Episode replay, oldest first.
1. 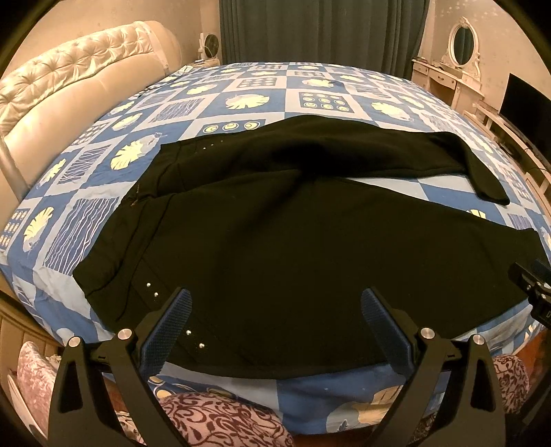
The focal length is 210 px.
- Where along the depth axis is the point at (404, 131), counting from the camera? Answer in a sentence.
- The camera is 40.2 centimetres from the point at (404, 131).
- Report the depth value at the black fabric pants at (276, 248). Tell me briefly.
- Somewhere near 21.0 centimetres.
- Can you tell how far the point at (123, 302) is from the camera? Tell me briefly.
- Looks like 17.2 centimetres.
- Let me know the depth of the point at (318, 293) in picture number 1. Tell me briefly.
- 18.3 centimetres, roughly.
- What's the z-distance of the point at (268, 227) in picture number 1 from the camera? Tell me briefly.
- 22.4 centimetres from the camera.
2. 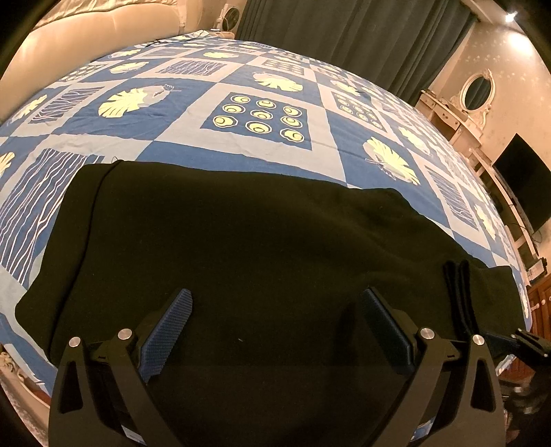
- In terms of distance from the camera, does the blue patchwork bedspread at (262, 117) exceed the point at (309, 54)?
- No.
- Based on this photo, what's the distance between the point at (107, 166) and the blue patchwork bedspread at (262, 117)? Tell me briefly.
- About 21.7 centimetres apart.
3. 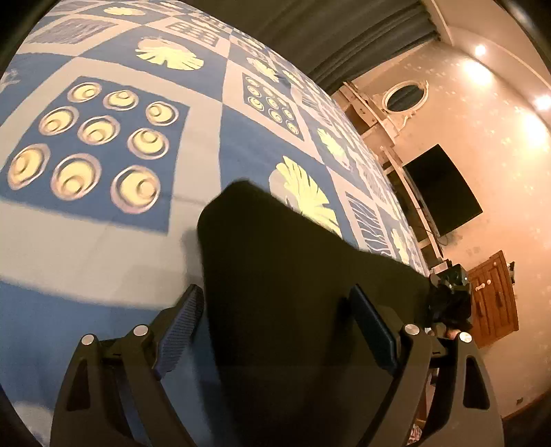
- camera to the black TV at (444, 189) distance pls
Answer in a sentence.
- It's 162.1 centimetres away.
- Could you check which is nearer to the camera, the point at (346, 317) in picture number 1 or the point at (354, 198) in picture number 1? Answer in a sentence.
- That would be the point at (346, 317) in picture number 1.
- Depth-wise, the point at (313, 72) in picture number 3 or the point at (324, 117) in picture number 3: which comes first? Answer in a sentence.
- The nearer one is the point at (324, 117) in picture number 3.
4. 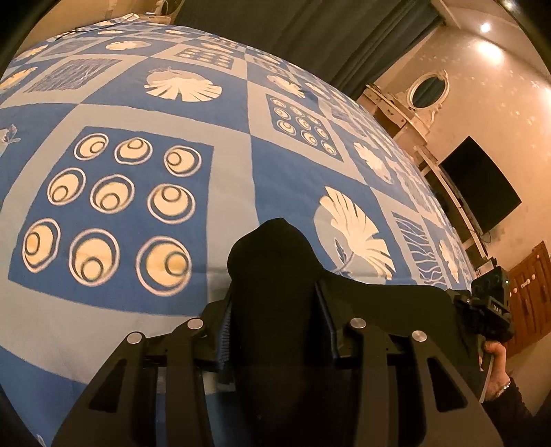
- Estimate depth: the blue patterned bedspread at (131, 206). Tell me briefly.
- Roughly 13.0 centimetres.
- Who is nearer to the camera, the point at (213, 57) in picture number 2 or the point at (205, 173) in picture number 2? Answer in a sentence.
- The point at (205, 173) in picture number 2 is closer to the camera.
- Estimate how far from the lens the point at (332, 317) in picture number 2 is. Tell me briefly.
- About 11.8 centimetres from the camera.
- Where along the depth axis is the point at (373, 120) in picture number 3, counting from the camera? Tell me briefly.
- About 217.2 centimetres from the camera.
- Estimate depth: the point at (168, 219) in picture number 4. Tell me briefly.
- Roughly 14.1 centimetres.
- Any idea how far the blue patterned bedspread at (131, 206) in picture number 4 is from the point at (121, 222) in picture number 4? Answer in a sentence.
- I get 1.5 centimetres.
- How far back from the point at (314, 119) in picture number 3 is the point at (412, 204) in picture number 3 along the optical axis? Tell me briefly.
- 130.3 centimetres, approximately.
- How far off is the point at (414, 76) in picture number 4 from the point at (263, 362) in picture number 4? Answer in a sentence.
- My estimate is 386.6 centimetres.
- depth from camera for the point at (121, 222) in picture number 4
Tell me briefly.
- Depth: 12.0 centimetres.
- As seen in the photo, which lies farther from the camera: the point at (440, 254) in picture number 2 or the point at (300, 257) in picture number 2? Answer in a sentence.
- The point at (440, 254) in picture number 2 is the more distant one.
